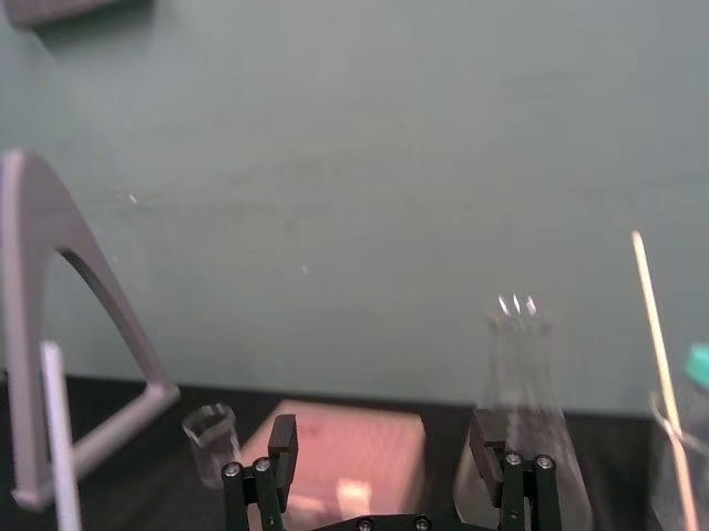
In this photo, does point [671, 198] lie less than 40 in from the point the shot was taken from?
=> yes
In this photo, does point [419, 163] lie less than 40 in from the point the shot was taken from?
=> yes
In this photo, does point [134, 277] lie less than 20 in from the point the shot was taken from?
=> no
